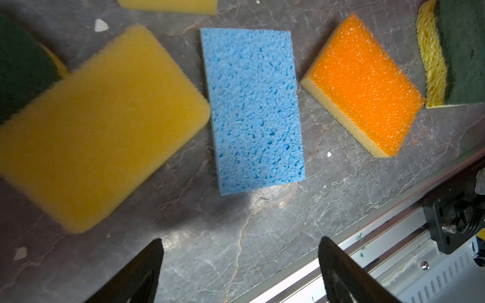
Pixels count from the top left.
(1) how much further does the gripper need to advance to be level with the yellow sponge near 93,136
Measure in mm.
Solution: The approach depth from the fingertips to the yellow sponge near 93,136 is about 33 mm.
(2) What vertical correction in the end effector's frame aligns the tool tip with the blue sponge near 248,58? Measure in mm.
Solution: The gripper's vertical error to the blue sponge near 248,58, expressed in its own frame, is 88 mm up.
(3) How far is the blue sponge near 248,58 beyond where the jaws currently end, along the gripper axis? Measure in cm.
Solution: Counting only the direction the gripper points, the blue sponge near 248,58 is ahead of the jaw tips by 9.1 cm.
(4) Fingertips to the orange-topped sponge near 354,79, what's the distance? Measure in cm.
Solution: Right now, the orange-topped sponge near 354,79 is 16.0 cm from the gripper tips.
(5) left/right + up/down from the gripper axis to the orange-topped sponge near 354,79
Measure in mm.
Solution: The alignment correction needed for the orange-topped sponge near 354,79 in the gripper's own frame is 102 mm to the right and 72 mm up.
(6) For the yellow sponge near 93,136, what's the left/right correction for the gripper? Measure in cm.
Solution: The horizontal offset in the image from the tool tip to the yellow sponge near 93,136 is 8.8 cm to the left.
